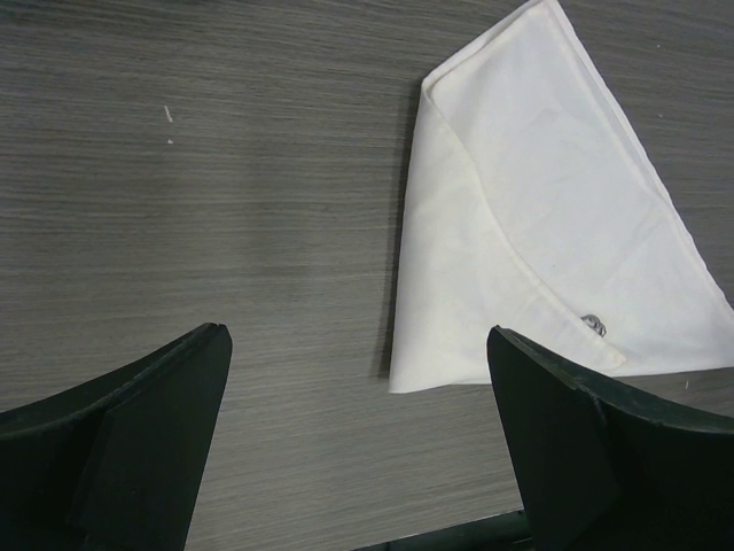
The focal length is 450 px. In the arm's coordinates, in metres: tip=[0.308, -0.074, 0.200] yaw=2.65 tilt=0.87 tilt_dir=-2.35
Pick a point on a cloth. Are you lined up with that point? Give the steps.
Cloth: at (544, 230)
Spot straight below the gripper: (277, 290)
Error right in the image ~ 0.231 m
Error up in the image ~ 0.047 m
Image right, in the arm's axes = (cos(yaw), sin(yaw)) = (cos(2.65), sin(2.65)) = (-0.882, 0.472)
Image up, in the arm's axes = (-sin(yaw), cos(yaw)) = (-0.472, -0.882)
Move = error right * image right + error up * image up = 0.231 * (-0.882, 0.472) + 0.047 * (-0.472, -0.882) = (-0.226, 0.068) m
Target = tip + move = (0.308, -0.074) + (-0.226, 0.068) = (0.082, -0.006) m
Length of the move = sqrt((-0.226)**2 + 0.068**2) = 0.236 m
Lined up (within 0.02 m)? 0.236 >= 0.02, so no
